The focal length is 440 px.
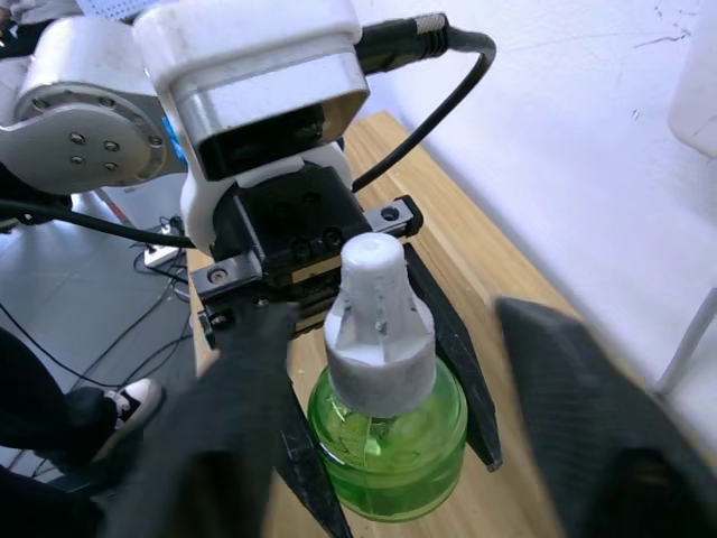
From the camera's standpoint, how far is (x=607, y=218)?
0.319m

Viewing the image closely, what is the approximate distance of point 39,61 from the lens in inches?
6.62

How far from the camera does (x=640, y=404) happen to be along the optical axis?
64mm

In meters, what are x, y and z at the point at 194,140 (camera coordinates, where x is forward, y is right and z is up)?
(0.090, -0.034, 0.027)

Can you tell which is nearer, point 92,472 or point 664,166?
point 664,166

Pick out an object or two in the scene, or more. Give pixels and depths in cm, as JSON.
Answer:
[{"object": "green bottle", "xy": [387, 443], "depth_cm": 10.6}]

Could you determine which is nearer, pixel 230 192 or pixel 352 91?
pixel 352 91

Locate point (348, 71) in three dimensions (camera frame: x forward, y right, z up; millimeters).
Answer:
(93, -2, 42)

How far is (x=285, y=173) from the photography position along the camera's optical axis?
138mm

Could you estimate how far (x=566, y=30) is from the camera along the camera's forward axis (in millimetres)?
301

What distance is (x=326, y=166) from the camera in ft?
0.471

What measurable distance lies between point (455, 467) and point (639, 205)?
25.4cm

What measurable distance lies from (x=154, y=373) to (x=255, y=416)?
1.093 meters

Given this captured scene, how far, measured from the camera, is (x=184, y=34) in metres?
0.082

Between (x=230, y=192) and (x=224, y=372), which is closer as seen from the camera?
(x=224, y=372)

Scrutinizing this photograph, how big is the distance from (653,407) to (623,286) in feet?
1.010

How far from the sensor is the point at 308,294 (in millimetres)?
140

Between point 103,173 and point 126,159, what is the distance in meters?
0.013
